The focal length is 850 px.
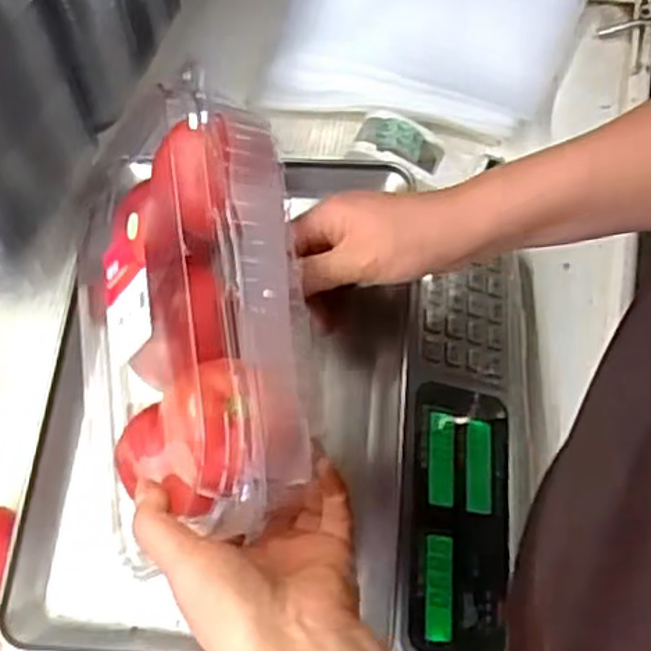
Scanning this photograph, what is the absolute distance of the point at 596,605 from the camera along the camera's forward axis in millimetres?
325

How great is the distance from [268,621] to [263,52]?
0.576 m

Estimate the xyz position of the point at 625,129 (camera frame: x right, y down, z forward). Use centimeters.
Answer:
(17.4, -11.4, 47.6)

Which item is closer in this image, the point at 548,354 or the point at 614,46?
the point at 548,354

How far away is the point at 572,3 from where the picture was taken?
0.795 meters

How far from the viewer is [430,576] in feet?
1.893

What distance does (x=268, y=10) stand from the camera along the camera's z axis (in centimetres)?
82.1

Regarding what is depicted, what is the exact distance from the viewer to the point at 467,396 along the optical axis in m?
0.630

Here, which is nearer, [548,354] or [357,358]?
[357,358]

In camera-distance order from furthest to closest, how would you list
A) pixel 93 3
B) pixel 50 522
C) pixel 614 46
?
pixel 614 46
pixel 93 3
pixel 50 522

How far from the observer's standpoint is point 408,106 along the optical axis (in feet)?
2.445

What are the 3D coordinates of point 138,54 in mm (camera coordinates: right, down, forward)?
(-168, -247, 766)

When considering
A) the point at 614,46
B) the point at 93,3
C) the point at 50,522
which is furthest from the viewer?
the point at 614,46

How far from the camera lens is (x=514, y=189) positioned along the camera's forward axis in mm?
480

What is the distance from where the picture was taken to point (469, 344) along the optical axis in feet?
2.115

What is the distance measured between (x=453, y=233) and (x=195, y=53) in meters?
0.424

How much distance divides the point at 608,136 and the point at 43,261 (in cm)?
45.8

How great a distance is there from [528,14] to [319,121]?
234 millimetres

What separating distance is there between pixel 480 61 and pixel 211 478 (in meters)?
0.527

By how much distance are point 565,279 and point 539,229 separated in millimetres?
215

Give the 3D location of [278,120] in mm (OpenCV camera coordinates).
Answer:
(-42, -191, 774)

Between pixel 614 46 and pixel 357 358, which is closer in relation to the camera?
pixel 357 358

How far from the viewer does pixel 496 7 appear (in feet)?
2.628
